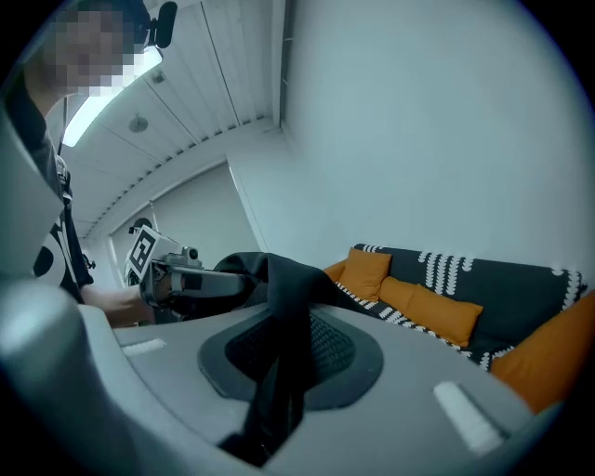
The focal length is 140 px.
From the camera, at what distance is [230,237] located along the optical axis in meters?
2.161

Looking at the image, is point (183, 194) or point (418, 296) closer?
point (418, 296)

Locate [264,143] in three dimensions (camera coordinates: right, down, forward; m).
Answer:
(-0.479, -1.473, 1.983)

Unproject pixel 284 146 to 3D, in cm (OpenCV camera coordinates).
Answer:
(-15.4, -142.2, 201.0)

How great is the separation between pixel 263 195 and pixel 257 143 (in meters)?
0.886

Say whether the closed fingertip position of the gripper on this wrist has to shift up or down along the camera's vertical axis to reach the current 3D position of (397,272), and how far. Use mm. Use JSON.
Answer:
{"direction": "down", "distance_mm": 196}

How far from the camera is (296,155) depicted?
1.987m

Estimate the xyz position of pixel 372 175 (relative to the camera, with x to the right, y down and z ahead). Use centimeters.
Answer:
(54.7, -43.0, 87.5)

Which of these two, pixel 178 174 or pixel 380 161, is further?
pixel 178 174

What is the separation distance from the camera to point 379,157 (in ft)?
2.461

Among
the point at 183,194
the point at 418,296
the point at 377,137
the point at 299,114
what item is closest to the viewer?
the point at 418,296

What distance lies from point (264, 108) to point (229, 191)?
1.463 meters

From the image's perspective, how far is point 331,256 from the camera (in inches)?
81.00

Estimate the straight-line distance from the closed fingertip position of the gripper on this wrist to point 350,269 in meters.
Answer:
1.279

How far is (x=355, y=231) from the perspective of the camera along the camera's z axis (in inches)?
51.32

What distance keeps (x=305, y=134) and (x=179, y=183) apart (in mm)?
2162

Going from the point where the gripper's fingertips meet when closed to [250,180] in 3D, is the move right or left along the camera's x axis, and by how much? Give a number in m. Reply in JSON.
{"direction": "left", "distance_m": 0.658}

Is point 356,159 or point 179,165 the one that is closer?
point 356,159

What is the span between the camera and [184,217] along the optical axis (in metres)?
2.072

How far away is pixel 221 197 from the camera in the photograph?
2123mm

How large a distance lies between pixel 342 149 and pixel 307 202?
3.446 feet

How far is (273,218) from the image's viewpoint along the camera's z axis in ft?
6.681

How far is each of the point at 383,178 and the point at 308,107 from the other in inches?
45.80

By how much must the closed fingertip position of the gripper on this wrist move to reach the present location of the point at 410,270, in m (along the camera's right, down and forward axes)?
(0.720, 0.156, 0.607)

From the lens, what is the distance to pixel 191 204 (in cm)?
207.7

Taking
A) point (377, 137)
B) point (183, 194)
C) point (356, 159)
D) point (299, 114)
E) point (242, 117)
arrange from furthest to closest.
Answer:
1. point (183, 194)
2. point (242, 117)
3. point (299, 114)
4. point (356, 159)
5. point (377, 137)

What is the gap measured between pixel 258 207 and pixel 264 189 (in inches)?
11.48
